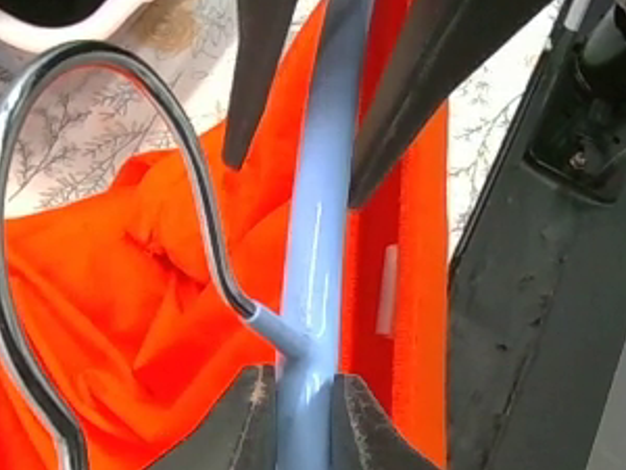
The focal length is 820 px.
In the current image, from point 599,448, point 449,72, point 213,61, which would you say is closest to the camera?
point 449,72

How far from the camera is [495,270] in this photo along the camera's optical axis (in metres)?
0.520

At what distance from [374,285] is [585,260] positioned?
37.5 centimetres

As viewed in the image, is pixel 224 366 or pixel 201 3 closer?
pixel 224 366

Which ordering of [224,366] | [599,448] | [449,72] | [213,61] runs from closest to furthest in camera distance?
[449,72] → [224,366] → [599,448] → [213,61]

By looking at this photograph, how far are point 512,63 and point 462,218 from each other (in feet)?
0.455

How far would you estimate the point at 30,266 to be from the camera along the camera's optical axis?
414mm

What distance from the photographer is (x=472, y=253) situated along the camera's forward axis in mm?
523

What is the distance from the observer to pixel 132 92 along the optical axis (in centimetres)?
51.8

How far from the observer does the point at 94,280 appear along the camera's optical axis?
420mm

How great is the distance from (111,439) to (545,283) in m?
0.293

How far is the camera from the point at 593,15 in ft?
2.040

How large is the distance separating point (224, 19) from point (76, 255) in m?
0.216

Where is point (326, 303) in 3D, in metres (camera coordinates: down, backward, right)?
(0.013, -0.150, 0.002)

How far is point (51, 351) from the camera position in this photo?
0.400 m

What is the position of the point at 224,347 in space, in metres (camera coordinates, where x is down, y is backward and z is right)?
(0.053, -0.380, -0.041)

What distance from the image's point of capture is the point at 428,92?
0.160 m

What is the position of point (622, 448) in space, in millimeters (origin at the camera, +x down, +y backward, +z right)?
(129, -486, 187)

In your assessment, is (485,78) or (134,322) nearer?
(134,322)

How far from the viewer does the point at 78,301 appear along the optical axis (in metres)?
0.416

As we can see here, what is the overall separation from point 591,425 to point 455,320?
0.103 meters

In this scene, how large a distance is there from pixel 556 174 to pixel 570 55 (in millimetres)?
100

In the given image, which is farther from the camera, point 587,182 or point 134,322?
point 587,182
